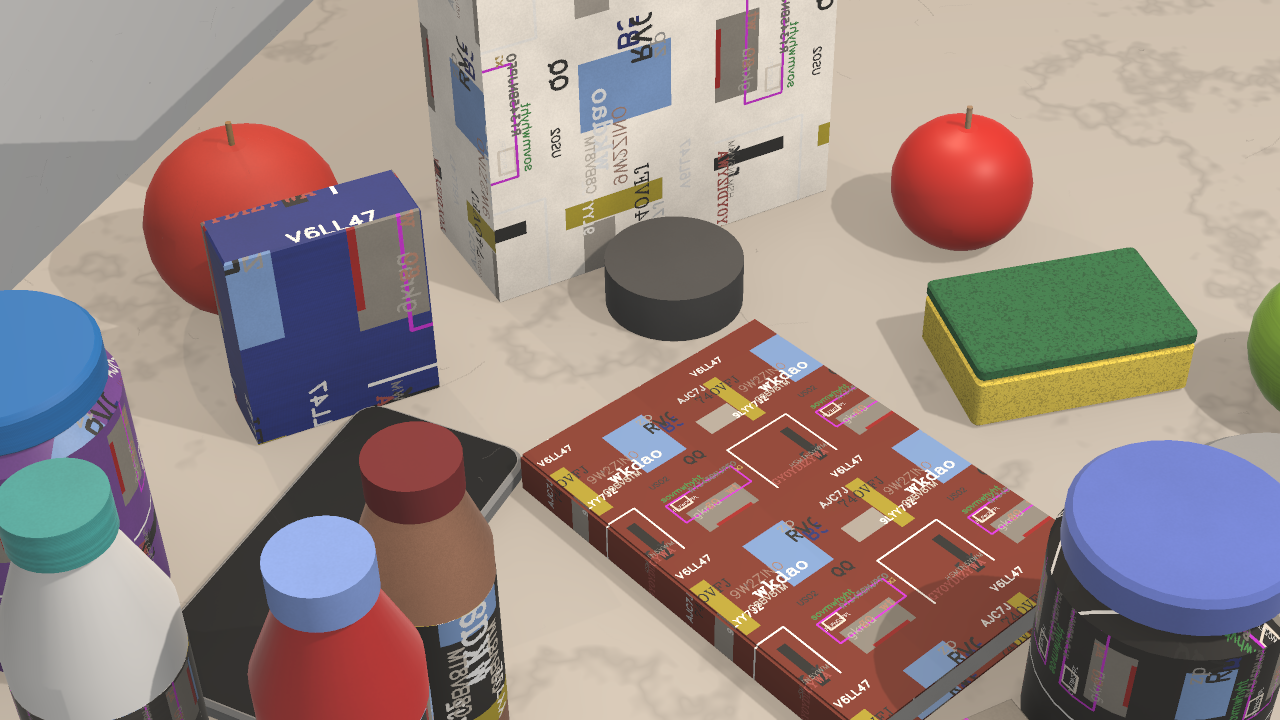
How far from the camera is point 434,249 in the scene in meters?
0.830

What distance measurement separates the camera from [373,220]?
69.7cm

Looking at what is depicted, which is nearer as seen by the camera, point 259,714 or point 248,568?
point 259,714

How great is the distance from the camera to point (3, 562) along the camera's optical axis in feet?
1.981

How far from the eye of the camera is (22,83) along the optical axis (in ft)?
3.546

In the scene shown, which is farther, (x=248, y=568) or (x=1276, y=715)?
(x=248, y=568)

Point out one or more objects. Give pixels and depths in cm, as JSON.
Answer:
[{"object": "box", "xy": [323, 304], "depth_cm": 70.8}, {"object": "bottle", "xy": [87, 606], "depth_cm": 49.9}]

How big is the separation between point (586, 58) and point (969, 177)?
0.549ft

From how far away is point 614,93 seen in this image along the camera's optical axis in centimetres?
76.6

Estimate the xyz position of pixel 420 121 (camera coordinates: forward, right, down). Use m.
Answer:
(0.909, -0.105, -0.114)

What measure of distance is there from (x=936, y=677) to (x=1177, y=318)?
0.667 feet

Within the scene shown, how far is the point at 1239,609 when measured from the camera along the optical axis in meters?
0.537

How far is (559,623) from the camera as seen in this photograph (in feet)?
2.171

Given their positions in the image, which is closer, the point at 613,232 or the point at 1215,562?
the point at 1215,562

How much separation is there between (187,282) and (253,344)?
0.230 feet

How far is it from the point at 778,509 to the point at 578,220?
17.8cm

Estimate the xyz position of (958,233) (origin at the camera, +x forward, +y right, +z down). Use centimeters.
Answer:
(79.7, 13.4, -5.3)

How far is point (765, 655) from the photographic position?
0.629 metres
